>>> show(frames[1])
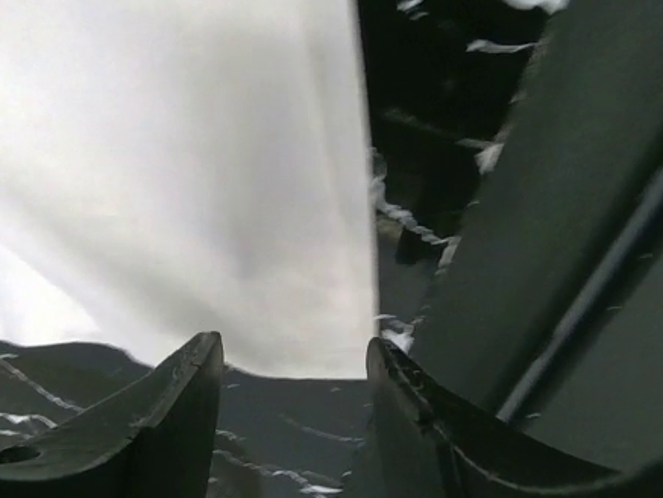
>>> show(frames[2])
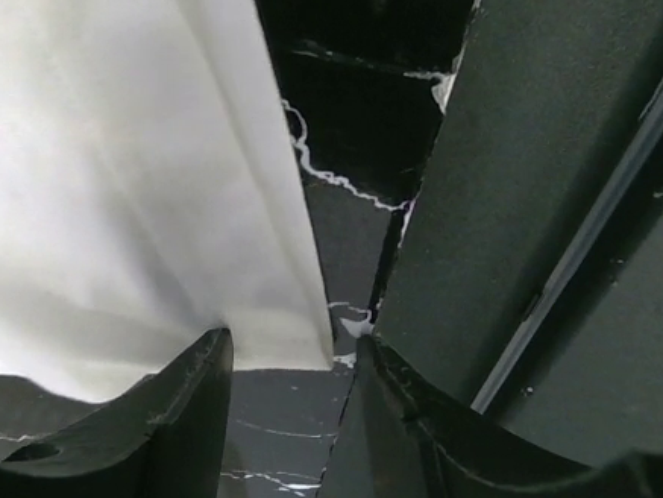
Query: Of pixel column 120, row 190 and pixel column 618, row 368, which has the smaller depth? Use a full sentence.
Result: Comparing how far pixel column 120, row 190 and pixel column 618, row 368 are from the camera, the nearer is pixel column 120, row 190.
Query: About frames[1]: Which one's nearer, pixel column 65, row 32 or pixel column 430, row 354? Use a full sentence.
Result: Of pixel column 65, row 32 and pixel column 430, row 354, the camera is closer to pixel column 65, row 32.
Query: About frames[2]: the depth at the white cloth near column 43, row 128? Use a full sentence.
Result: The white cloth near column 43, row 128 appears at a camera distance of 0.106 metres.
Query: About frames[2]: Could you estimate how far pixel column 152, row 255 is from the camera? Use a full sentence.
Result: In camera coordinates, pixel column 152, row 255 has a depth of 0.127 metres.
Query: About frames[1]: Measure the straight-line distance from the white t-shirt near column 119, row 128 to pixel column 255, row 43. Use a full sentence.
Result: The vector from the white t-shirt near column 119, row 128 to pixel column 255, row 43 has a length of 0.048 metres.
